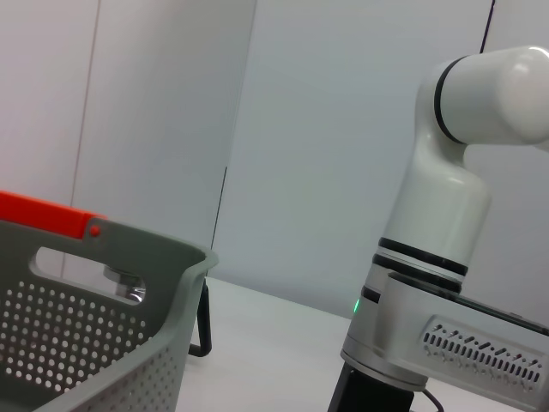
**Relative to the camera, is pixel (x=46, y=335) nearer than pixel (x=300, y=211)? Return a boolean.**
True

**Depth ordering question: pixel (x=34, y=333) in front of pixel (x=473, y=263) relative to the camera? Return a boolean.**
True

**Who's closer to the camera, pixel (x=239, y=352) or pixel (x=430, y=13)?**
Pixel (x=239, y=352)

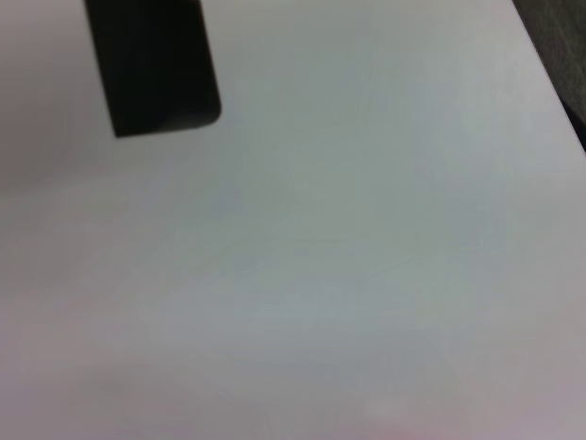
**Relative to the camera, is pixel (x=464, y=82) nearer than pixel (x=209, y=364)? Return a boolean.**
False

